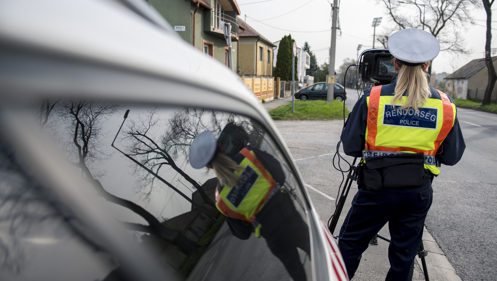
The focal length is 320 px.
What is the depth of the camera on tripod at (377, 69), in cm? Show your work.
Edge pixels: (358, 71), (396, 71)
Real span ~ 29.6 cm
Span in the image = 396 - 358 = 38 px
Distance = focal length * real span / span in the image = 320 * 29.6 / 38 = 249.3 cm
